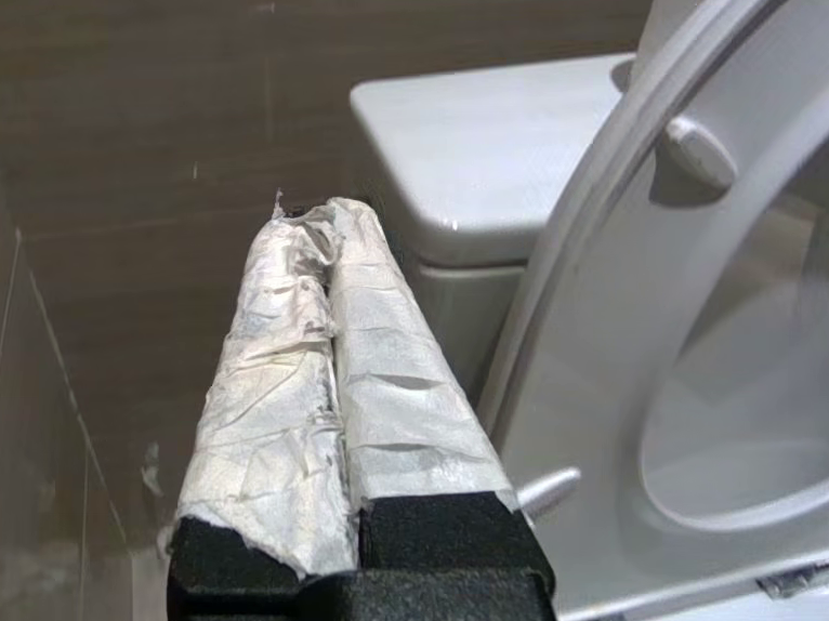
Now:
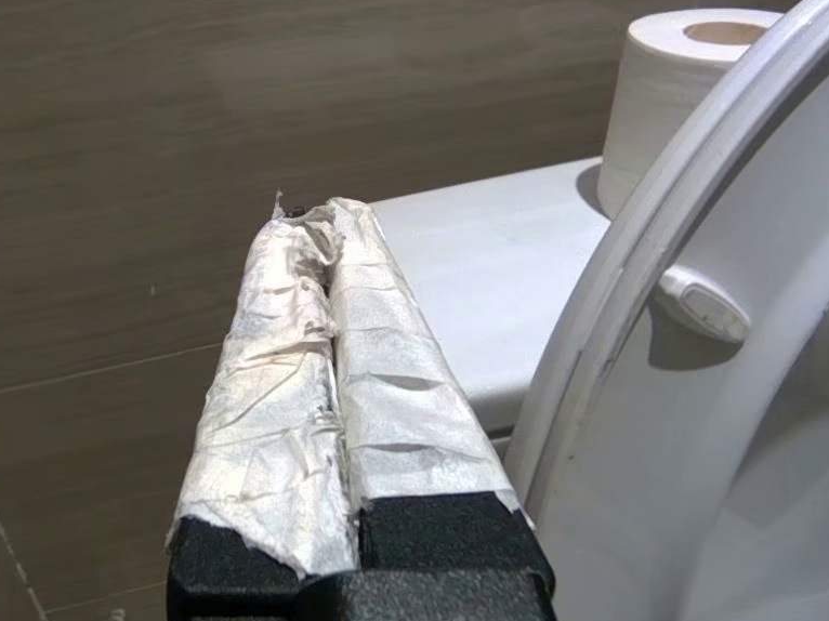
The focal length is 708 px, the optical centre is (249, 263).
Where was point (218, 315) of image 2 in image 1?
[269, 179]
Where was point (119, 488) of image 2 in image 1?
[165, 332]
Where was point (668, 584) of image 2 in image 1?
[639, 391]
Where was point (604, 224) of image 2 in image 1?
[630, 106]
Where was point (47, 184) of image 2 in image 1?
[131, 40]
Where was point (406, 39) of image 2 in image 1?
out of view
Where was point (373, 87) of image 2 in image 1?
out of view
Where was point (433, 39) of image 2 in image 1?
out of view
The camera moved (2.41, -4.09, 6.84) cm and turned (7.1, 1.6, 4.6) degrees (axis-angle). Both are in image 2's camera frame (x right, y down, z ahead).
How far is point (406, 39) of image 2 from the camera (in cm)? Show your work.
In image 1: out of view, so can't triangulate
Depth ~ 49.7 cm
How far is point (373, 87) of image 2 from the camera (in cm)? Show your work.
In image 1: out of view, so can't triangulate
Depth ~ 50.9 cm
